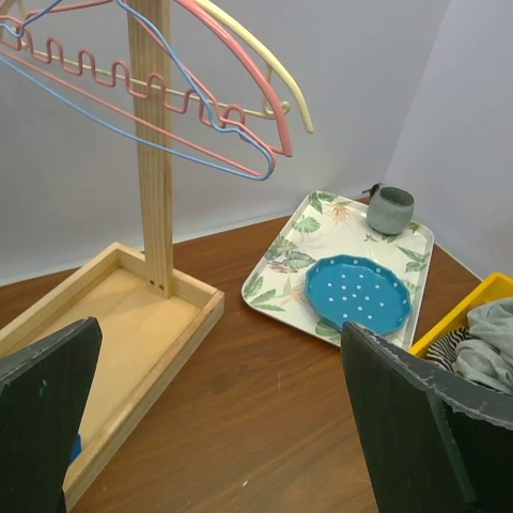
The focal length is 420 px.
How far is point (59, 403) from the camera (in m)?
0.114
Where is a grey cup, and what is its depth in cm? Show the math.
Position in the image: (390, 208)
Endpoints: (386, 234), (394, 187)
Apparent size = √((394 - 386)² + (234 - 187)²) = 48 px
Physical size ≈ 11.2 cm
Depth = focal length × physical size / apparent size = 420 × 11.2 / 48 = 98.0 cm
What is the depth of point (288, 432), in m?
0.584
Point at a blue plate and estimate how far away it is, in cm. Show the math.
Position in the image: (350, 289)
Endpoints: (305, 288), (409, 299)
Apparent size = √((409 - 305)² + (299 - 288)²) = 105 px
Physical size ≈ 19.5 cm
Depth = focal length × physical size / apparent size = 420 × 19.5 / 105 = 78.0 cm
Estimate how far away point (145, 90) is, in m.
0.486
